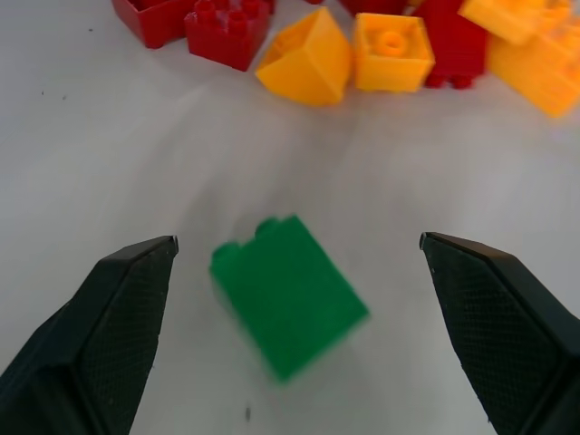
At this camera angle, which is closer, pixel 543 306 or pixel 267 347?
pixel 543 306

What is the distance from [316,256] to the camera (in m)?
0.108

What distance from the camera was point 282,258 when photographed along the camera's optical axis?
107 millimetres

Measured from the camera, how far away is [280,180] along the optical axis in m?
0.151

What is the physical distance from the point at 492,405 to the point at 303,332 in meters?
0.046

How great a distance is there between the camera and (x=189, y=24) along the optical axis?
0.524 feet

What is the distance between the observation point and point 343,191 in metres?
0.150

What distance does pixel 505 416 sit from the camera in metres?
0.068

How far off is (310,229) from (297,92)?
0.217ft

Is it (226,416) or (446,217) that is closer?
(226,416)

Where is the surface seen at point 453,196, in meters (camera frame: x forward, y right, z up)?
(0.154, 0.072, 0.009)

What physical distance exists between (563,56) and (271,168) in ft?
0.468

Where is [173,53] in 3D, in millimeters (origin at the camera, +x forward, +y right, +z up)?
(175, -55, 80)

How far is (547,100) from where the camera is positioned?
17.6 cm

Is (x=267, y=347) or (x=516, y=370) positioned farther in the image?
(x=267, y=347)

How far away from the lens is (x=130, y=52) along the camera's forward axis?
0.173m

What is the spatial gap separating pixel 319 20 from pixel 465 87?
8.2 cm

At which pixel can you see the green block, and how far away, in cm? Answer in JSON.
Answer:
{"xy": [287, 294], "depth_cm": 10.3}
